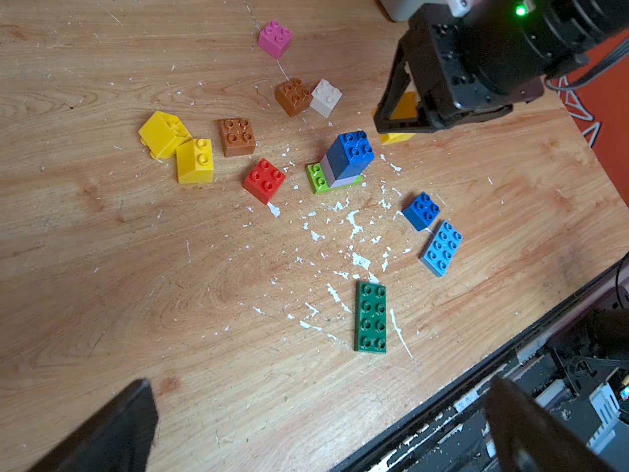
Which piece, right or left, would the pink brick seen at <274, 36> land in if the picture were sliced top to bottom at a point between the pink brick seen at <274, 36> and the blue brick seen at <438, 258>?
Left

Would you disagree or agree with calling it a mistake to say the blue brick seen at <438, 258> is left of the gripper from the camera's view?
Agree

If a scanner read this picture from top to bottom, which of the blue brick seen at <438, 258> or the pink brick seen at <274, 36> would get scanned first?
The pink brick

